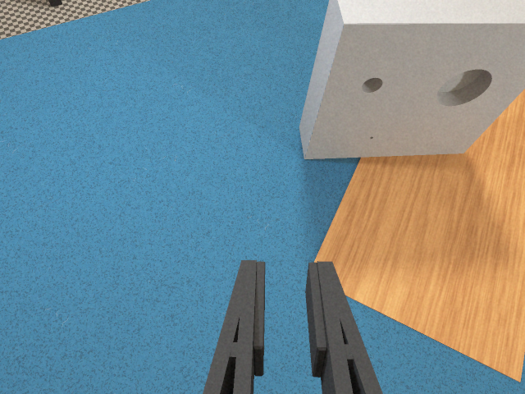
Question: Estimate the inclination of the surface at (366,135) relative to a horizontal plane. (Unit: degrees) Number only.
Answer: 90

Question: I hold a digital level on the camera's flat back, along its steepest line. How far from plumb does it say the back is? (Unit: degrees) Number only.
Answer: 62

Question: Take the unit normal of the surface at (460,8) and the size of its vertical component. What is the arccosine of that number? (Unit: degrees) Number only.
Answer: 0

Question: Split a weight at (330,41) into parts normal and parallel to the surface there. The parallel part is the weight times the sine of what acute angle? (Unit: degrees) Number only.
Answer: 90

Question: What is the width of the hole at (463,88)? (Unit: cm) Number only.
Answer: 5.3

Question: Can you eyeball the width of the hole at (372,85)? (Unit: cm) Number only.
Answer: 2.1

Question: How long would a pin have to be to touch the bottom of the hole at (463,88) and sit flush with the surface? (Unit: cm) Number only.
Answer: 2.1

